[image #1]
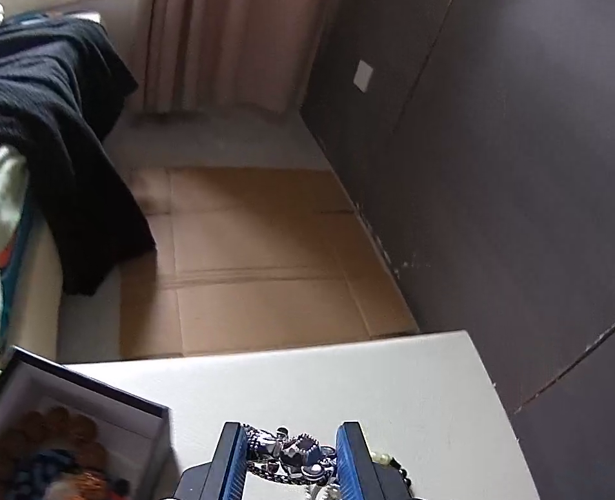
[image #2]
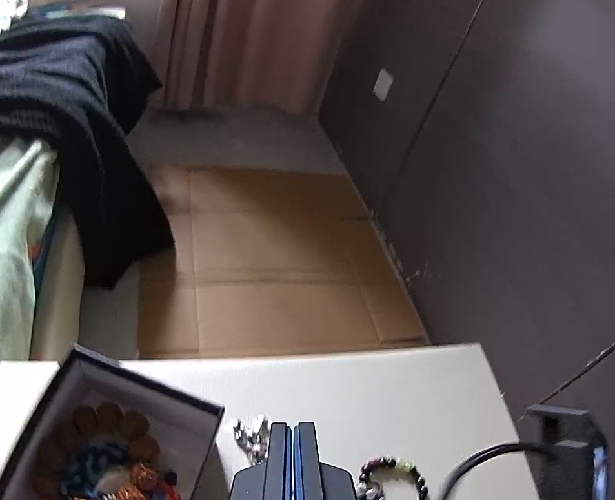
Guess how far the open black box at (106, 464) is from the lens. The camera sees the open black box at (106, 464) at a depth of 195 mm.
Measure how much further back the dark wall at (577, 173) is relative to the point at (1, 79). The camera's distance to the dark wall at (577, 173) is greater than its distance to the point at (1, 79) by 157 mm.
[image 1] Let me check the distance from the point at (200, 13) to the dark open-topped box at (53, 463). As the crow flies, the point at (200, 13) to the dark open-topped box at (53, 463) is 1390 mm.
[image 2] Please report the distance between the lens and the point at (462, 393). The depth of the point at (462, 393) is 326 mm.
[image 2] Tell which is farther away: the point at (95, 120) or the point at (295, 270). For the point at (95, 120) versus the point at (295, 270), the deeper object is the point at (295, 270).
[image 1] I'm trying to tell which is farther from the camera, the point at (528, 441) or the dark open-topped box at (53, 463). Comparing the dark open-topped box at (53, 463) and the point at (528, 441), the more distant object is the point at (528, 441).
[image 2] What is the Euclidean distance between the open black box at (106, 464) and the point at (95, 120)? The distance from the open black box at (106, 464) to the point at (95, 120) is 562 mm.
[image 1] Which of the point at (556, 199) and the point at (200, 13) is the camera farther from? Of the point at (556, 199) and the point at (200, 13), the one farther from the camera is the point at (200, 13).
